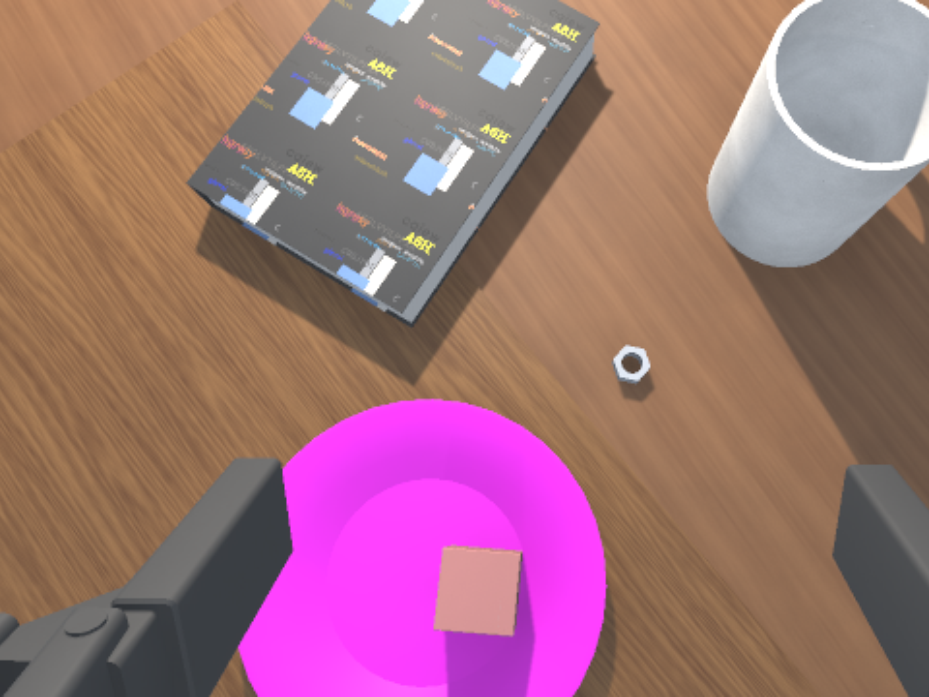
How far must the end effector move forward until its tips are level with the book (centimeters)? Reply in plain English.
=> Approximately 25.5 centimetres.
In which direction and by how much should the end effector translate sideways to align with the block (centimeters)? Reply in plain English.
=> I'd say 3.6 centimetres left.
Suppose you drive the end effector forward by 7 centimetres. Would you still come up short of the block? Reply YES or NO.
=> YES.
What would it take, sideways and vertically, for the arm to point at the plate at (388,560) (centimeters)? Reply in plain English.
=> 8.1 centimetres left and 13.2 centimetres down, roughly.
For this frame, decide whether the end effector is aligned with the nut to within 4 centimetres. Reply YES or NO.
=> NO.
